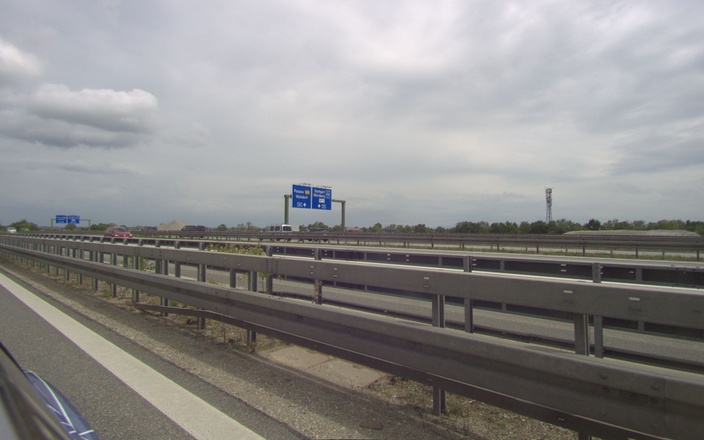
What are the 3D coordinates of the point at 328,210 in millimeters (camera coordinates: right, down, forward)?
(-3423, -1556, 70046)

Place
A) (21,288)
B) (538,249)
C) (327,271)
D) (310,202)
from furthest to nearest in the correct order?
1. (310,202)
2. (538,249)
3. (327,271)
4. (21,288)

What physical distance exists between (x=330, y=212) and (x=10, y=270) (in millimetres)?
56921

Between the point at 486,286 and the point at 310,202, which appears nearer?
the point at 486,286

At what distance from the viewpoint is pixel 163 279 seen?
10.8 m

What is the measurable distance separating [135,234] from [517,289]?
58.9 m

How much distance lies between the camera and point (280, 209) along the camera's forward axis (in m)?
63.3

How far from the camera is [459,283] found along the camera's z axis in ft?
32.2

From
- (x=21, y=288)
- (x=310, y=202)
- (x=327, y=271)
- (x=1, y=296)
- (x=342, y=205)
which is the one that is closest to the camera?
(x=1, y=296)

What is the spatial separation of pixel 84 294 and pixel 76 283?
5.30 ft

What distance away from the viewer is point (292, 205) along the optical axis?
207ft

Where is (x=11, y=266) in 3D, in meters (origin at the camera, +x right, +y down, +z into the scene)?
(-14.30, 1.98, 15.60)

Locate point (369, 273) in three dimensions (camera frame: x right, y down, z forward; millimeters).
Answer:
(774, 1779, 12155)

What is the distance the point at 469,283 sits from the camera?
32.0 feet

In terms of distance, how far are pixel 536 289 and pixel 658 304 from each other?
226cm

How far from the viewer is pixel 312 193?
6685 cm

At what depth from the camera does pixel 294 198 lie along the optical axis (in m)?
63.5

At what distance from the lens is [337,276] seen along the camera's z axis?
11264 mm

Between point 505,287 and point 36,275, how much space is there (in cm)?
1482

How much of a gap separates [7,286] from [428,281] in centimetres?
1117

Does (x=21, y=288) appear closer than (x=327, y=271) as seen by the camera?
Yes

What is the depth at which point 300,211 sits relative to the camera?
212 feet

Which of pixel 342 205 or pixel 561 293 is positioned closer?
pixel 561 293
